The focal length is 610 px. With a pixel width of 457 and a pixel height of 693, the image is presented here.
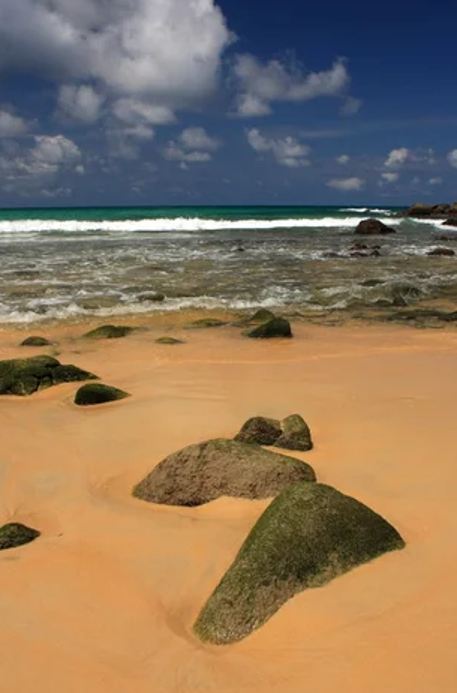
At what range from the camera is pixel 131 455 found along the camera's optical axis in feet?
14.8

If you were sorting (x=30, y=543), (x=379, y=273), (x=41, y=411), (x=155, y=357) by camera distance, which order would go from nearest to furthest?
(x=30, y=543) → (x=41, y=411) → (x=155, y=357) → (x=379, y=273)

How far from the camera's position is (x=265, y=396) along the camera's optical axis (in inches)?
230

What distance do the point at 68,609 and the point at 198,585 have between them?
1.97 feet

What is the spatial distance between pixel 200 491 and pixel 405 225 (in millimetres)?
43586

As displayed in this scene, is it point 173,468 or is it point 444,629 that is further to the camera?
point 173,468

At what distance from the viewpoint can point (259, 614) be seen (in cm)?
255

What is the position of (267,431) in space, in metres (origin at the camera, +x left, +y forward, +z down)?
(-0.29, 4.55, 0.63)

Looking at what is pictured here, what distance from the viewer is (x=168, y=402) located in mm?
5722

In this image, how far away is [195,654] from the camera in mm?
2394

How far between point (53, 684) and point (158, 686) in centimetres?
40

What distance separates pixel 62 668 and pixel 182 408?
3.26m

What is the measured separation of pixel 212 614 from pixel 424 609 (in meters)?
0.92

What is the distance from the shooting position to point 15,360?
6.48 m

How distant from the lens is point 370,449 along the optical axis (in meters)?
4.39

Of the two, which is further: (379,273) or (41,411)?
(379,273)

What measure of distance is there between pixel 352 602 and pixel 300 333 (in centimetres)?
655

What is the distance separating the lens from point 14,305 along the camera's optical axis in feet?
39.5

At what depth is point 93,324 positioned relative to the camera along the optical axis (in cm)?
1021

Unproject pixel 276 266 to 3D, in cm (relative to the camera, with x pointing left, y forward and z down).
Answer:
(-147, 1883, -245)

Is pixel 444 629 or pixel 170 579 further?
pixel 170 579

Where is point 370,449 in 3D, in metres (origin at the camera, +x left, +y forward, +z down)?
(-1.03, 4.39, 0.75)

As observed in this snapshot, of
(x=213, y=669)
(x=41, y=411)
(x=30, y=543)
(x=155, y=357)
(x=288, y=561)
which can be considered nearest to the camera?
(x=213, y=669)
